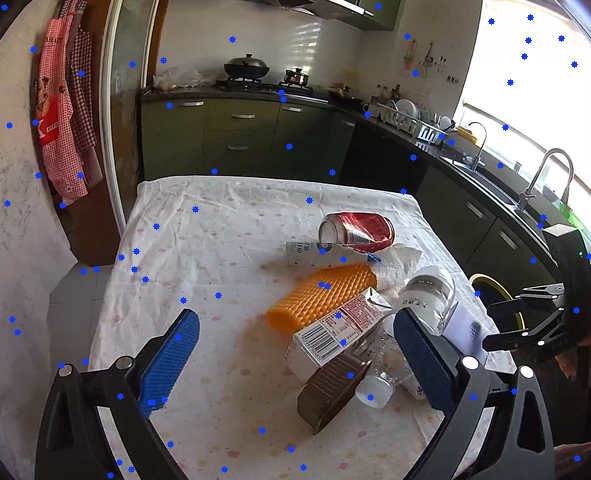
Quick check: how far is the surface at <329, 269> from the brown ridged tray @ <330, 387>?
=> Estimated: 170 millimetres.
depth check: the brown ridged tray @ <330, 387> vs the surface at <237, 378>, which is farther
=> It would be the surface at <237, 378>.
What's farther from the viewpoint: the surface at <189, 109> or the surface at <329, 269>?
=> The farther one is the surface at <189, 109>.
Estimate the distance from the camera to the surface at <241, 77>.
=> Close to 1344 millimetres.
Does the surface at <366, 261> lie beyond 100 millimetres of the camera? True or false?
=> true
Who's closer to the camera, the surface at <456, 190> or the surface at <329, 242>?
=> The surface at <329, 242> sits closer.
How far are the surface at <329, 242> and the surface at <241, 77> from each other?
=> 1563 millimetres
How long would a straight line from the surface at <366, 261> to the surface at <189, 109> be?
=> Best guess: 1378 millimetres.
